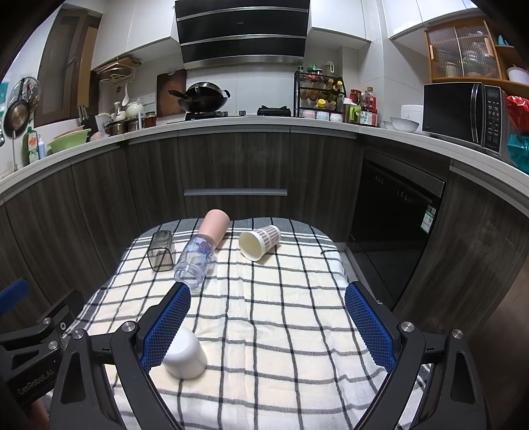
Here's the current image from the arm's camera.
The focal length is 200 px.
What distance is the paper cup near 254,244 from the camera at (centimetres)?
46.0

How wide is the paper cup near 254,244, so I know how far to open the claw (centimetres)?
5.9

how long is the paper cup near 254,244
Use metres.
0.101

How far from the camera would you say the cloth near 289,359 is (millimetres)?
257

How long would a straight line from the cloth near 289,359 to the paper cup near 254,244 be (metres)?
0.264

